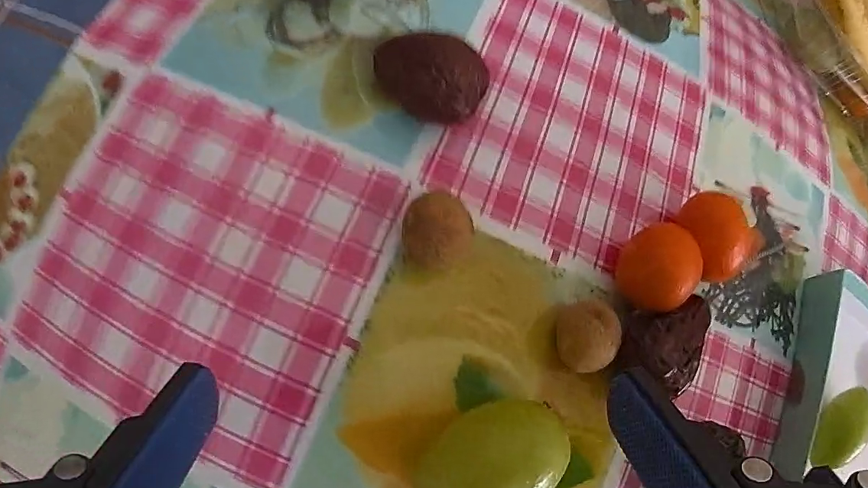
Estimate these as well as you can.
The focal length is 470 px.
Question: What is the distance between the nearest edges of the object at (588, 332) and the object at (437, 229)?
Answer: approx. 4.1 centimeters

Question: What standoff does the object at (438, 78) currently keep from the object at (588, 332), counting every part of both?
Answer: approx. 7.6 centimeters

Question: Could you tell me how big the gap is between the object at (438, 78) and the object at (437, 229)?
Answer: approx. 2.9 centimeters

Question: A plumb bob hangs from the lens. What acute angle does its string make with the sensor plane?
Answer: approx. 73°

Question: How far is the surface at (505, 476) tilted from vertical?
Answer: approx. 81°

